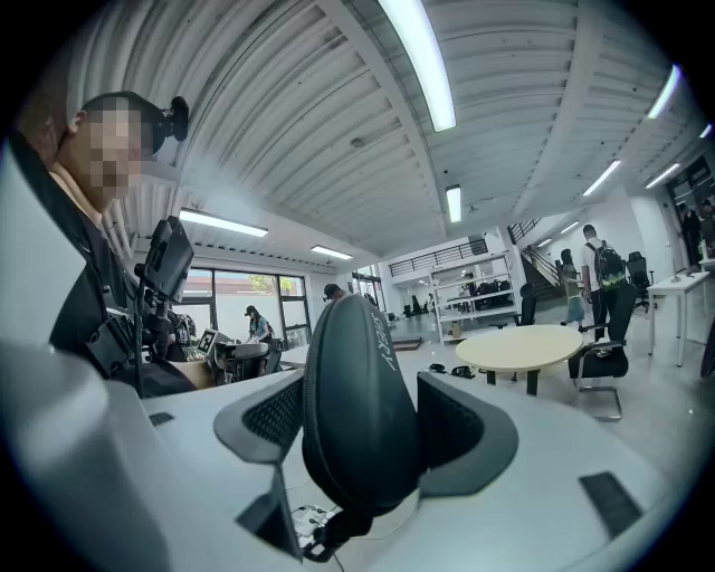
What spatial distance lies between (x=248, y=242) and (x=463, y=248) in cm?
969.0

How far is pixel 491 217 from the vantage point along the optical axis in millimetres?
3452

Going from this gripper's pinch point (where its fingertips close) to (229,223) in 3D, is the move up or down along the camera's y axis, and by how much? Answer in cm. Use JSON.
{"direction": "up", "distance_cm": 85.1}

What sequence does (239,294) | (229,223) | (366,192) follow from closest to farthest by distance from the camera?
(229,223), (366,192), (239,294)

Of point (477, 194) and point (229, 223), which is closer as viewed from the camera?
point (229, 223)

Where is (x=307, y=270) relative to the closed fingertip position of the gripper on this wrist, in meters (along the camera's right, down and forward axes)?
(-1.601, -0.619, 4.863)

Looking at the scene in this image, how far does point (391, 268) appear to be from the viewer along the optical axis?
26.179ft

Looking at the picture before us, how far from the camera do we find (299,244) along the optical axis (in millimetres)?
3537

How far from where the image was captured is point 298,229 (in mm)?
2782

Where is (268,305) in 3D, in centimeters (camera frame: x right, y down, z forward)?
(-234.6, 40.5, 399.0)

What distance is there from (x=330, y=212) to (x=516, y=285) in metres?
4.342

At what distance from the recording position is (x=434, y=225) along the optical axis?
3.642 m

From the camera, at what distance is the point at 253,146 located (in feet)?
3.818

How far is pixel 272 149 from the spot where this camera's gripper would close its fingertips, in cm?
203.2

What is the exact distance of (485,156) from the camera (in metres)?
1.607

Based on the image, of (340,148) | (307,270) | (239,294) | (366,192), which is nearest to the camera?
(340,148)

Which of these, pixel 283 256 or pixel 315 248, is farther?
pixel 283 256

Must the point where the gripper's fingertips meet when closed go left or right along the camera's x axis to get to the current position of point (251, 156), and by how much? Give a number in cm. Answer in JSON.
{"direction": "left", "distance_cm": 108.7}

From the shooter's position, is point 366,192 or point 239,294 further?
point 239,294

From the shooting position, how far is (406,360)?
328.1 centimetres

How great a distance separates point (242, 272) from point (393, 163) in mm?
3788

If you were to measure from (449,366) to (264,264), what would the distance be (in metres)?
4.409

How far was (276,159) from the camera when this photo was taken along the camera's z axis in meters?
1.394

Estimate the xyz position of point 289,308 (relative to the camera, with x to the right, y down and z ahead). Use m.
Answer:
(-1.976, 0.536, 4.492)

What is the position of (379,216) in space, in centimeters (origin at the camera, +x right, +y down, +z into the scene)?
(33.8, -136.3, 298.3)

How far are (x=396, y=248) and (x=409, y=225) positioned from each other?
1.365 m

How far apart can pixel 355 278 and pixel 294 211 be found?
4551 mm
